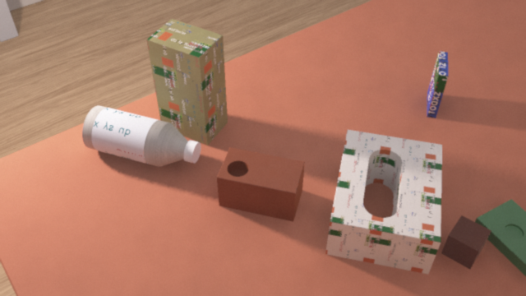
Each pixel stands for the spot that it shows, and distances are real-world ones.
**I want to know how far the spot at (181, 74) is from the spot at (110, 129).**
0.126 m

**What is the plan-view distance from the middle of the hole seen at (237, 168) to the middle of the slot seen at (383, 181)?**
0.184 m

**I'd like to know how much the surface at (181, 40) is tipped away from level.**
0°

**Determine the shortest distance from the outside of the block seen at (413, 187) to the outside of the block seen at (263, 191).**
0.047 m

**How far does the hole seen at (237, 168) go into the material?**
0.017 m

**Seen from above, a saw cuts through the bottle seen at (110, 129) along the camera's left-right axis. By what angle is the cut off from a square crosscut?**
71°

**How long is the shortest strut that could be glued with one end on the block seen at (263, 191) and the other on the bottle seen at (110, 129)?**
0.050 m

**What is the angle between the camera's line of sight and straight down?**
45°

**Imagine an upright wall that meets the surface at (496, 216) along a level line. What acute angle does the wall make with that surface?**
90°

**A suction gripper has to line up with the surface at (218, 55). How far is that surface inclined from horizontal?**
90°

